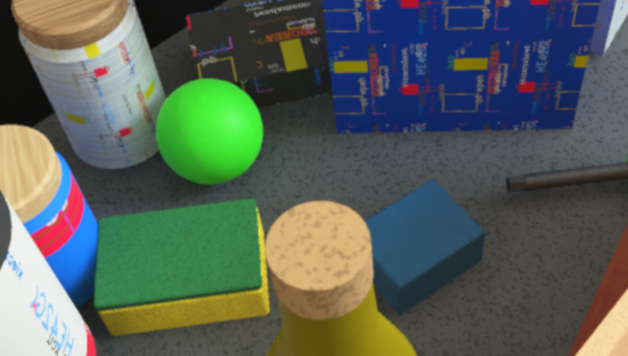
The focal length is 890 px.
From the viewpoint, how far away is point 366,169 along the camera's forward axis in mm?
558

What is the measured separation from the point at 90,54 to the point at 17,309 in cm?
17.4

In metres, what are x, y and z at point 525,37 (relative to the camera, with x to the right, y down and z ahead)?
(0.120, -0.080, 0.500)

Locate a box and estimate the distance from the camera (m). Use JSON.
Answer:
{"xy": [261, 49], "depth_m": 0.586}

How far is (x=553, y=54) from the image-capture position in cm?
51.0

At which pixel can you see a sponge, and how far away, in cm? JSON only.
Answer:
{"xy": [180, 267], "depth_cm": 48.5}

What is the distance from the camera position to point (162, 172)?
1.873 ft

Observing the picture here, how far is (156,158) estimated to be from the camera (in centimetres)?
57.8

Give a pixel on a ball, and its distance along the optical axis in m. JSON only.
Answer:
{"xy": [209, 131], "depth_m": 0.514}

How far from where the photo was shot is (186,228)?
50.0cm

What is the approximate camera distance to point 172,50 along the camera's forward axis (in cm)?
63.6

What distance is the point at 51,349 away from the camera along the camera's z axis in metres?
0.399

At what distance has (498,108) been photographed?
0.550 meters

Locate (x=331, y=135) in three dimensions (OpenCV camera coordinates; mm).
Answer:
(11, -28, 577)

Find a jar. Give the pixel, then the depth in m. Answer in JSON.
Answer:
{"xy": [91, 61], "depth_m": 0.495}
